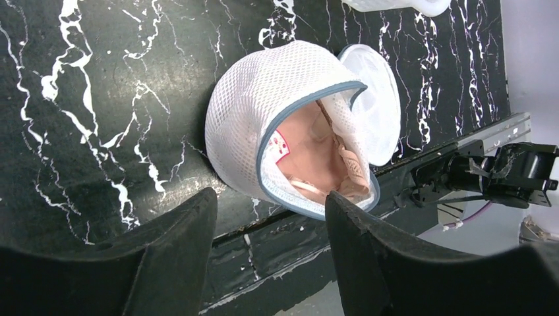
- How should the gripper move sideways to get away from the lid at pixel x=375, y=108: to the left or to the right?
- Left.
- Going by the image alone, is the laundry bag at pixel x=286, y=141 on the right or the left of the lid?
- Left.
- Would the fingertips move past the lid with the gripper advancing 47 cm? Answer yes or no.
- Yes.
